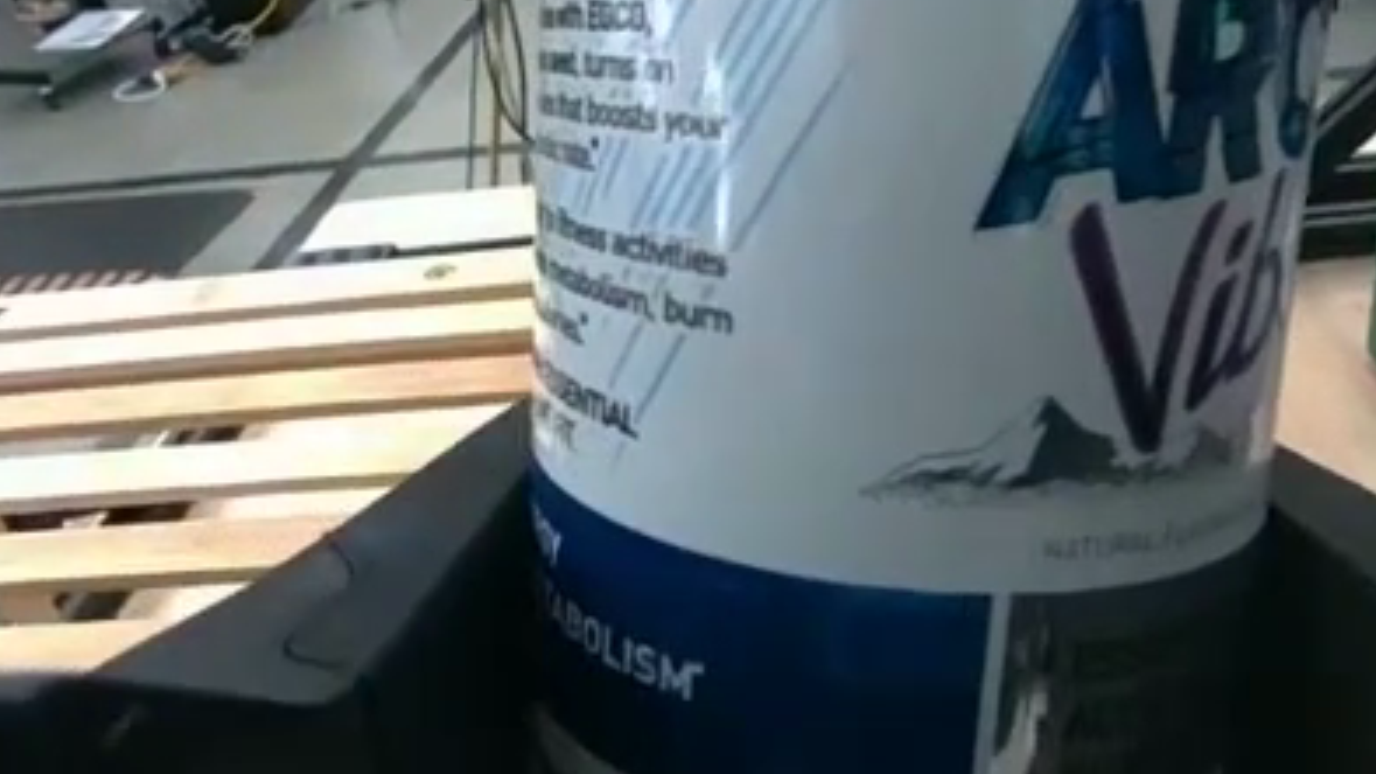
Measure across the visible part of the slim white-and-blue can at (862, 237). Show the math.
Real size ≈ 5.0 cm
Edges: (536, 234), (1295, 241)
Size in the image = √((1295 − 536)² + (241 − 234)²) = 759 px
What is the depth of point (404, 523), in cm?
7.7
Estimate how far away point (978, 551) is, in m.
0.066
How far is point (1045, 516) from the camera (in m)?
0.066
